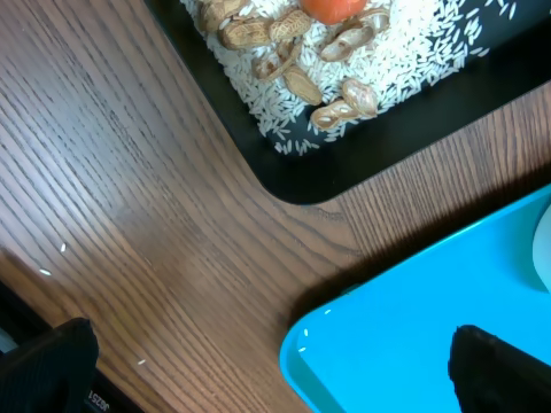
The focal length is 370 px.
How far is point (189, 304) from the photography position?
242mm

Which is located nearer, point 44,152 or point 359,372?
point 44,152

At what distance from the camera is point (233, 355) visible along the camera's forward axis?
266 mm

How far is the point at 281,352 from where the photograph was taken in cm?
25.3

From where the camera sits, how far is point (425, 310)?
261mm

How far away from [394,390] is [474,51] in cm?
25.3

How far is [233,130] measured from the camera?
175mm

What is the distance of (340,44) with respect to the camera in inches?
6.67

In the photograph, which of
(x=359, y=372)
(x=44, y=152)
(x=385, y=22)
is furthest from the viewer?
(x=359, y=372)

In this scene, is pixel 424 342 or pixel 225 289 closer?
pixel 225 289

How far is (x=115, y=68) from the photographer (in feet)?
0.574

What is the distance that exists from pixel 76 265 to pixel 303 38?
180 millimetres

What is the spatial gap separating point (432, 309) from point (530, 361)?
20.4cm

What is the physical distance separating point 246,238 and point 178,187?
5.0 cm

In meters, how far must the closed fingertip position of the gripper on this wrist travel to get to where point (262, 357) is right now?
0.190

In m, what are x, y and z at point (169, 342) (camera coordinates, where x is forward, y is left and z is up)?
(0.254, 0.073, -0.093)

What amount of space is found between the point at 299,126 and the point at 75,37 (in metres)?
0.111

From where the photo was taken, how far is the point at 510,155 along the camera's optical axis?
0.216 meters

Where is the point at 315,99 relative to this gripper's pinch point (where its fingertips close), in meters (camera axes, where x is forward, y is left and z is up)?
(0.086, -0.020, 0.086)

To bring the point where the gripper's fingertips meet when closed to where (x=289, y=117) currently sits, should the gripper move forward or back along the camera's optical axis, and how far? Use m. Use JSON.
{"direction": "forward", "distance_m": 0.092}

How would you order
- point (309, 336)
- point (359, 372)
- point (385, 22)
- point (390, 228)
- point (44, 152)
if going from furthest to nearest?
point (359, 372), point (309, 336), point (390, 228), point (44, 152), point (385, 22)

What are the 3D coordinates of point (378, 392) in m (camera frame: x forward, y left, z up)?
(0.298, -0.082, -0.150)

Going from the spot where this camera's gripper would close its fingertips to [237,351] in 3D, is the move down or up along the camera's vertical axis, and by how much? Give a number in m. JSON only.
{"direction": "down", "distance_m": 0.069}

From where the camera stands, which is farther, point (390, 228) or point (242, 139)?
point (390, 228)

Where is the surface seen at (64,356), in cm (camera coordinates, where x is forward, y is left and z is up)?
(8.1, 4.6, -3.3)

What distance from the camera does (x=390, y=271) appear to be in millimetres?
228

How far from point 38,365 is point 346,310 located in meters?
0.208
